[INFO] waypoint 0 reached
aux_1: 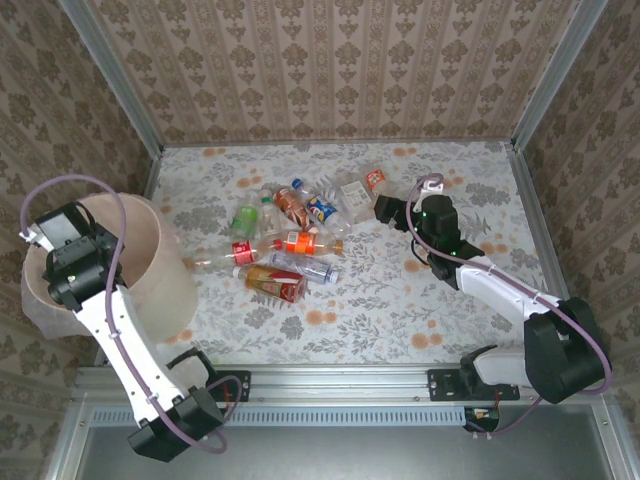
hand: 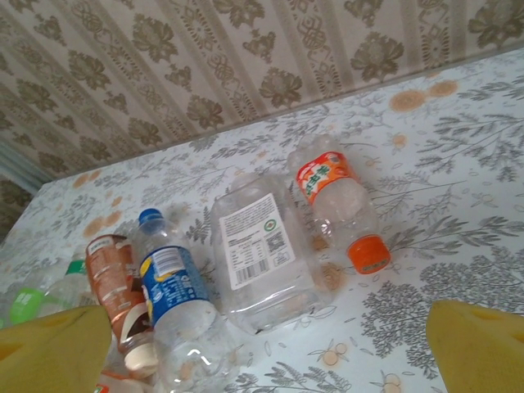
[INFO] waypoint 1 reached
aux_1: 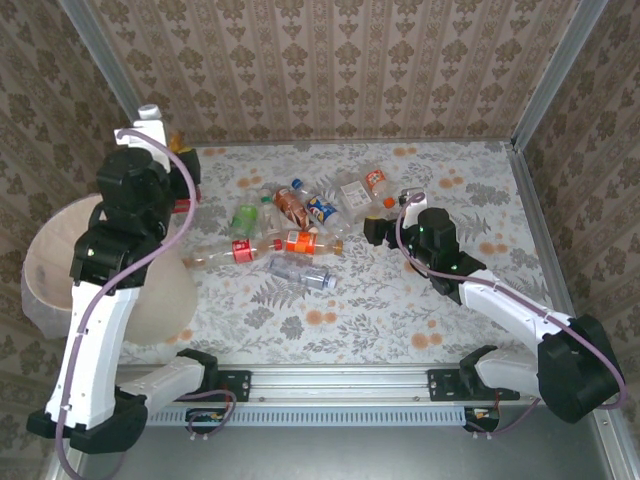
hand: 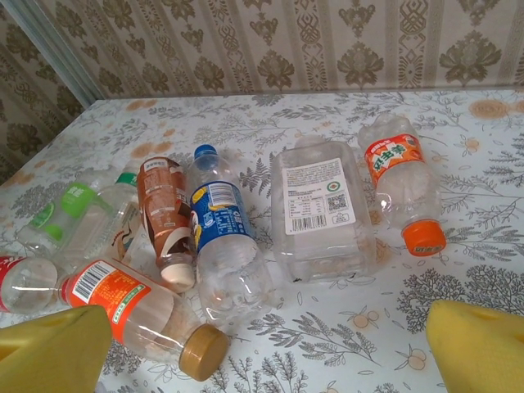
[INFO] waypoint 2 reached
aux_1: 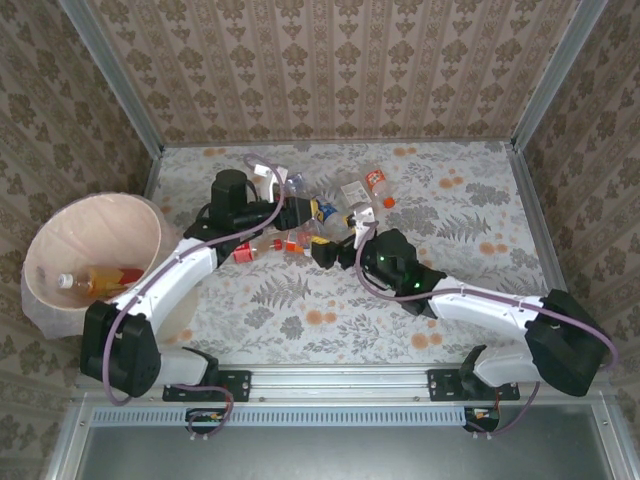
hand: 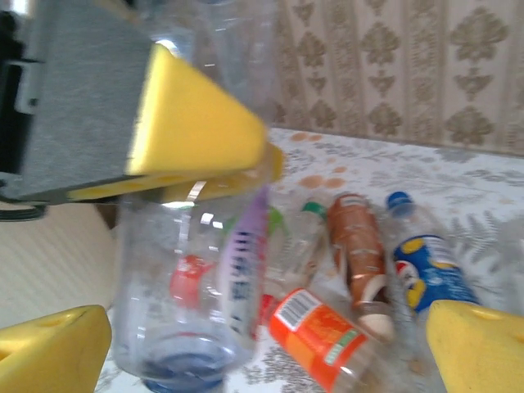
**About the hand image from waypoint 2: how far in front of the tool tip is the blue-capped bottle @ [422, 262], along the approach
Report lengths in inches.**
6.5

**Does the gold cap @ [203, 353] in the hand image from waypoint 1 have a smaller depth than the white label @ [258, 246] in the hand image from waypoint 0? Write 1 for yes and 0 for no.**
1

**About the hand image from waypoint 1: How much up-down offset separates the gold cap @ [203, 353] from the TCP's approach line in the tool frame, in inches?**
down 5.4

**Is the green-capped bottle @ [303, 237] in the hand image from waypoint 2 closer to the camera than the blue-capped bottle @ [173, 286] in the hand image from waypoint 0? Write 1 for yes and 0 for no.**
0

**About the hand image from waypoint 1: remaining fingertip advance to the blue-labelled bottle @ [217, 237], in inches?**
6.8

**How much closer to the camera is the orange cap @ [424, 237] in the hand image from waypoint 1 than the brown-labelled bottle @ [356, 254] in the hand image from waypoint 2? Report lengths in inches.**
2.8

